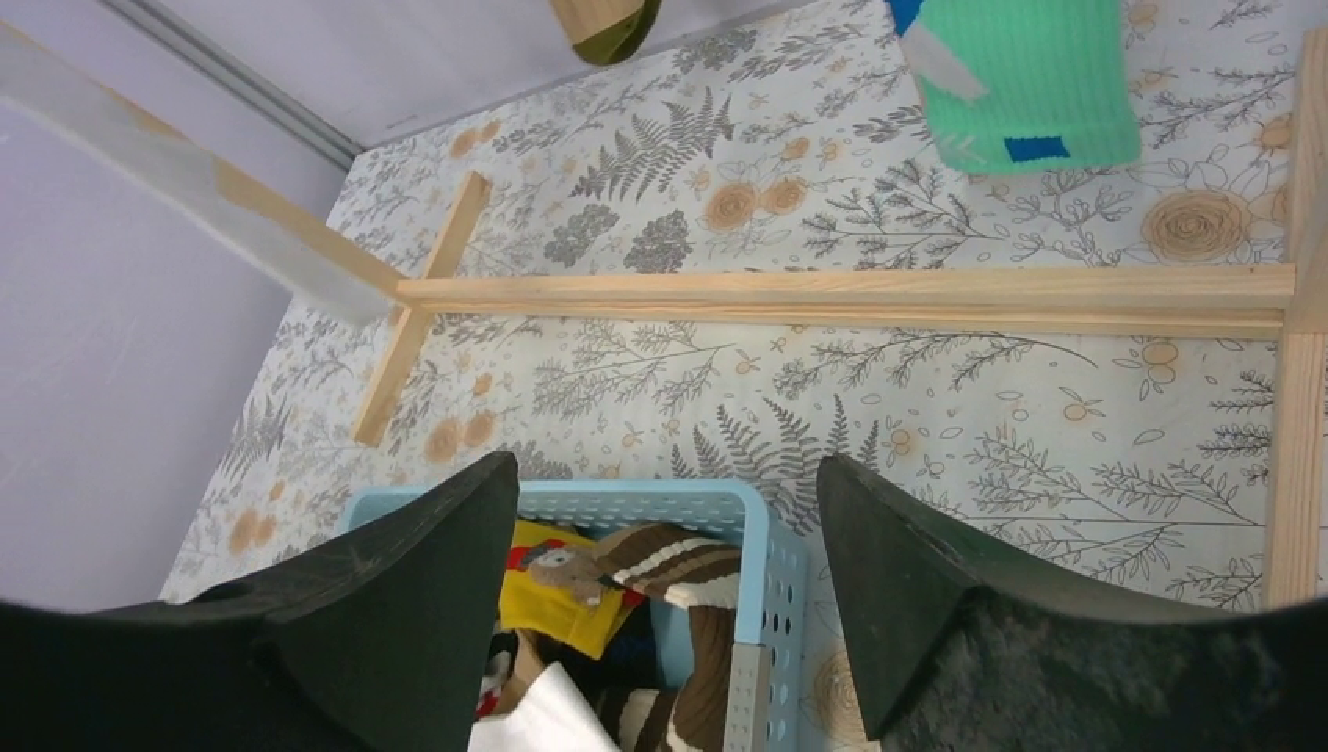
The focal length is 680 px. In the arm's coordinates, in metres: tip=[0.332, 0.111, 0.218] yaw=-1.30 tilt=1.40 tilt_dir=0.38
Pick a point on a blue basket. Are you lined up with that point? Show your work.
Blue basket: at (716, 508)
Spot straight below the gripper: (919, 610)
Error right in the picture ≈ -0.070 m
Error up in the picture ≈ 0.043 m
Picture right, in the arm's axes = (cos(yaw), sin(yaw)) = (cos(-1.30), sin(-1.30)) = (0.267, -0.964)
Picture up, in the arm's axes = (-sin(yaw), cos(yaw)) = (0.964, 0.267)
Move = error right × picture right + error up × picture up = -0.070 × (0.267, -0.964) + 0.043 × (0.964, 0.267) = (0.023, 0.079) m
Target = tip + move = (0.332, 0.111) + (0.023, 0.079) = (0.355, 0.190) m
Length of the move = √(0.023² + 0.079²) = 0.082 m
Lined up (within 0.02 m)? 0.082 ≥ 0.02, so no
